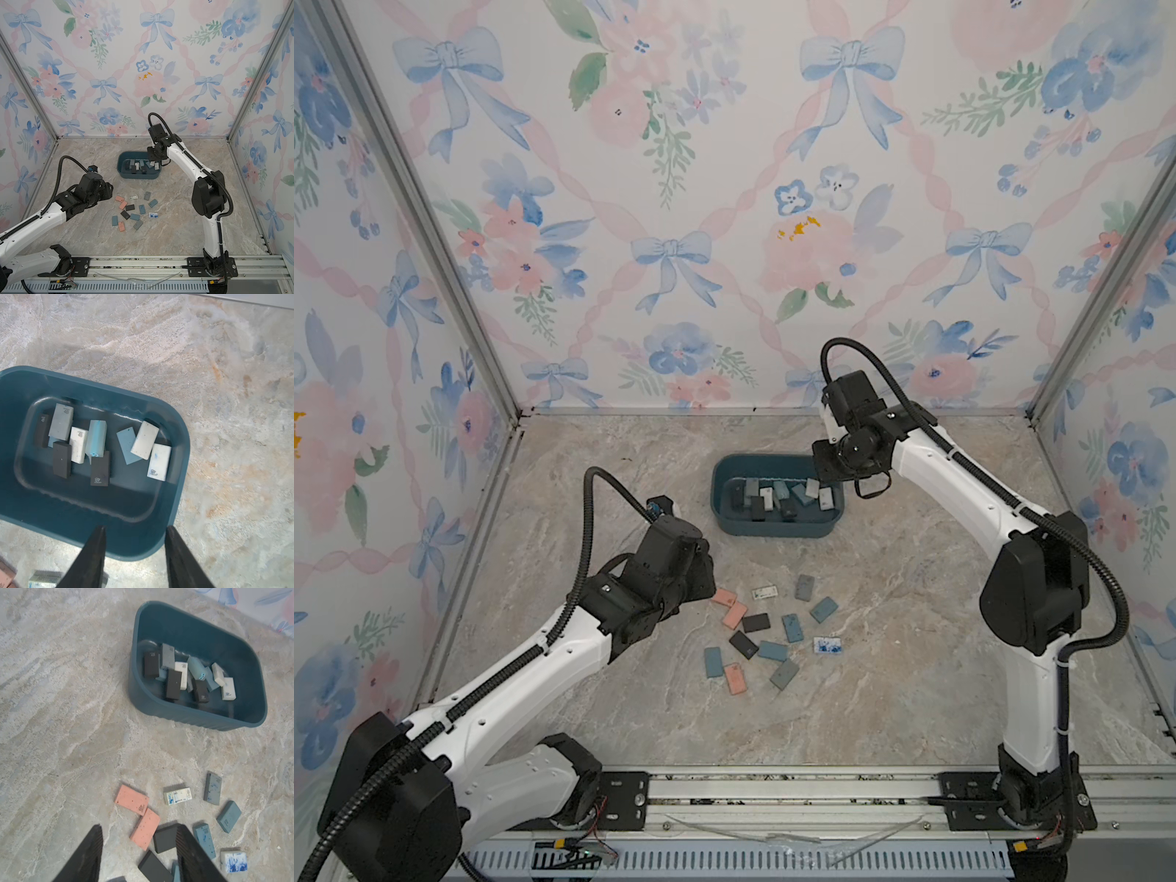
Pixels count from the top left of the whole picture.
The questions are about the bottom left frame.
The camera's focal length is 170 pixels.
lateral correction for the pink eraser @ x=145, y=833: right: 0.6 cm
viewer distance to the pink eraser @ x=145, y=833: 21.9 cm
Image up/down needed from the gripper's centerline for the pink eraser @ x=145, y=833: down
